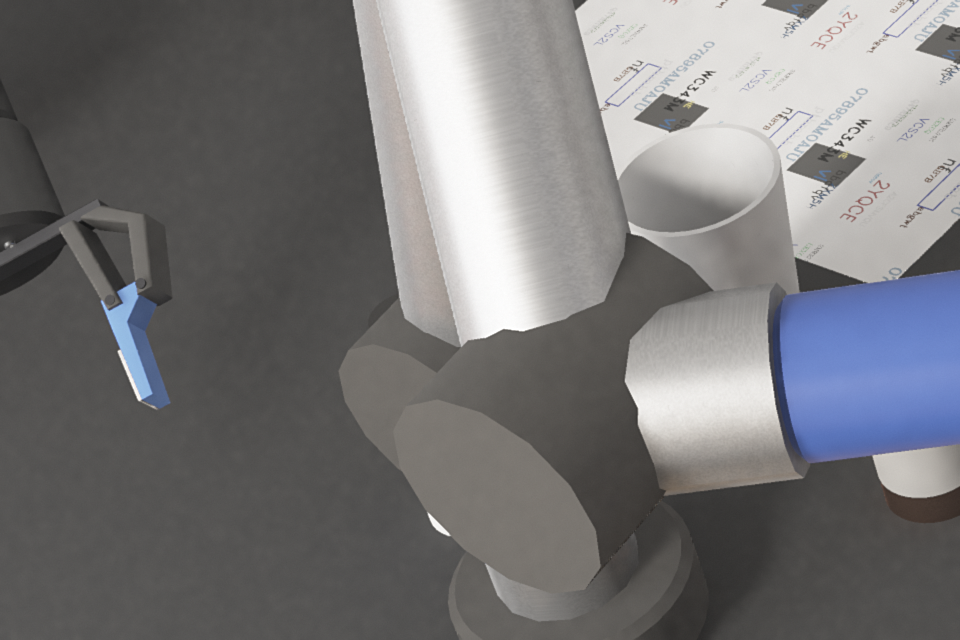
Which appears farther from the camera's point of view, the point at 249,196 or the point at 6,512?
the point at 249,196

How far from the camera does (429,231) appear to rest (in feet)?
4.132

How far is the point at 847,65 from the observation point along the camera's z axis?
1695mm

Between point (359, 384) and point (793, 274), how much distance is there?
257mm

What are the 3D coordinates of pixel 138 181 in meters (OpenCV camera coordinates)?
(-0.179, -0.072, 1.795)

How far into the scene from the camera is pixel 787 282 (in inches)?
59.22

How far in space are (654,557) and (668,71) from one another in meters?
0.393

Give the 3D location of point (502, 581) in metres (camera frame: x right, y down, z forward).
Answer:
(0.009, 0.106, 1.399)

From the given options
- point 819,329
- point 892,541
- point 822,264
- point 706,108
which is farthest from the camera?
point 706,108

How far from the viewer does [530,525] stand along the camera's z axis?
107.1 cm

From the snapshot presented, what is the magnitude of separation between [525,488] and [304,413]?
55.8cm

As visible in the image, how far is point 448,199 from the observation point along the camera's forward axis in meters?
1.084

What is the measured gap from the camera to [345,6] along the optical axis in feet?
6.129

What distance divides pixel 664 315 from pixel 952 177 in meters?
0.562

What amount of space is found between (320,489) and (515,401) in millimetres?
523

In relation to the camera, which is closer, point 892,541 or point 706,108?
point 892,541

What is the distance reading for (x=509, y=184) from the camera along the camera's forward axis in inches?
42.26

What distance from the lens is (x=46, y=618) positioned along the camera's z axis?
154.7 centimetres

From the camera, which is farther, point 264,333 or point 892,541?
point 264,333

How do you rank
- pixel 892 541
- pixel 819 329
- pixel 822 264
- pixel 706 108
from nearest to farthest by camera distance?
pixel 819 329 < pixel 892 541 < pixel 822 264 < pixel 706 108

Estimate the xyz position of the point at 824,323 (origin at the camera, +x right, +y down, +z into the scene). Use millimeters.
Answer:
(106, 1, 1052)

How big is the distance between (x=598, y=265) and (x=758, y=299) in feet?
0.169

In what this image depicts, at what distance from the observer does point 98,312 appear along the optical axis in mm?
1716
